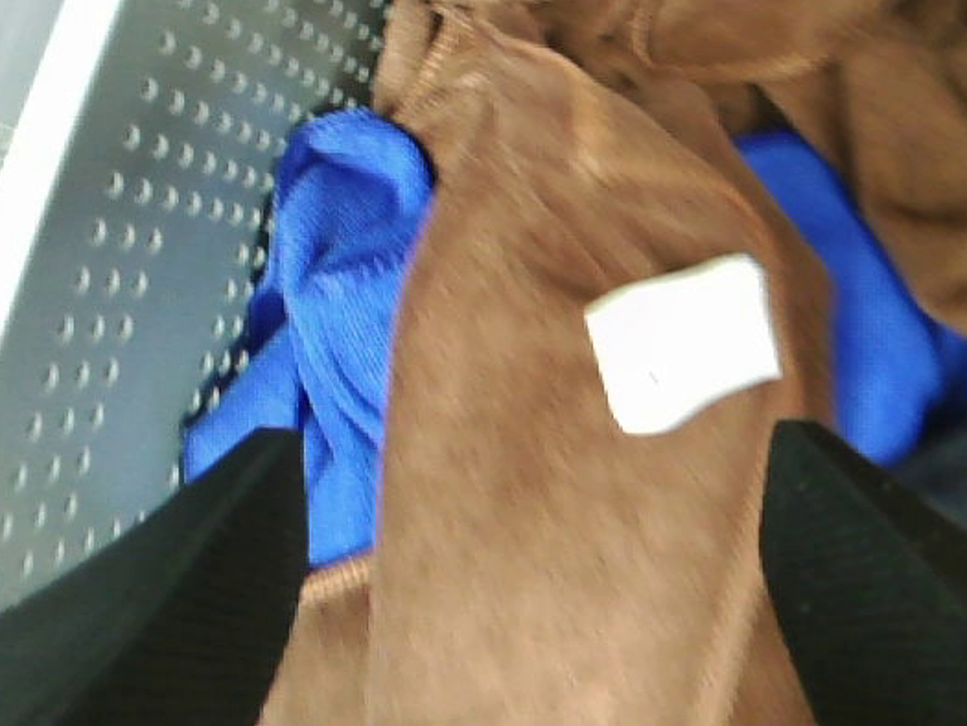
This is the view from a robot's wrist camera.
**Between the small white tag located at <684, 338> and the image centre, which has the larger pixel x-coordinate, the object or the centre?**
The object.

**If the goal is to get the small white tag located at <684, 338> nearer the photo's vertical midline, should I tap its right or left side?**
Right.

